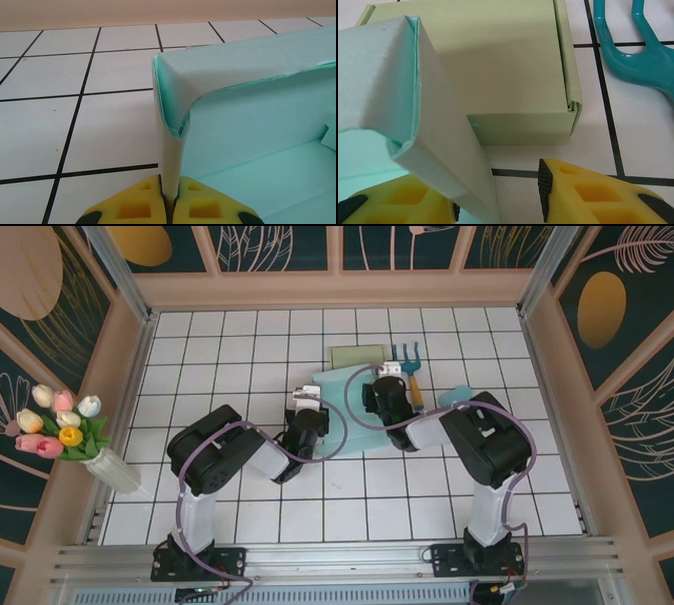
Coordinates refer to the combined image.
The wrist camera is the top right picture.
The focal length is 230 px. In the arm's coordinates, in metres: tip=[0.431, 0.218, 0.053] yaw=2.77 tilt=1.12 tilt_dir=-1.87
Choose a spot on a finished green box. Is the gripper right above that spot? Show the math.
Finished green box: at (485, 63)
Spot straight below the gripper: (512, 194)
Offset right in the image ~ -0.008 m
Offset up in the image ~ 0.061 m
Image right, in the arm's axes = (cos(yaw), sin(yaw)) = (cos(2.77), sin(2.77)) = (-0.932, 0.363)
Image up, in the arm's axes = (-sin(yaw), cos(yaw)) = (-0.363, -0.932)
Move = offset right * image right + offset up * image up = -0.008 * (-0.932, 0.363) + 0.061 * (-0.363, -0.932) = (-0.015, -0.060) m
Target = tip + move = (0.431, 0.218) + (-0.015, -0.060) = (0.416, 0.158) m
Distance to move = sqrt((-0.015)**2 + (-0.060)**2) = 0.062 m
Lined up (within 0.02 m)? 0.062 >= 0.02, so no
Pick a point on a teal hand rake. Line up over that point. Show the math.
Teal hand rake: at (651, 66)
Spot straight below the gripper: (512, 194)
Offset right in the image ~ 0.098 m
Offset up in the image ~ 0.074 m
Image right, in the arm's axes = (cos(yaw), sin(yaw)) = (cos(2.77), sin(2.77)) = (-0.932, 0.363)
Image up, in the arm's axes = (-sin(yaw), cos(yaw)) = (-0.363, -0.932)
Move = offset right * image right + offset up * image up = 0.098 * (-0.932, 0.363) + 0.074 * (-0.363, -0.932) = (-0.118, -0.033) m
Target = tip + move = (0.431, 0.218) + (-0.118, -0.033) = (0.313, 0.185) m
Distance to move = sqrt((-0.118)**2 + (-0.033)**2) = 0.123 m
Already lined up (within 0.02 m)? 0.123 >= 0.02, so no
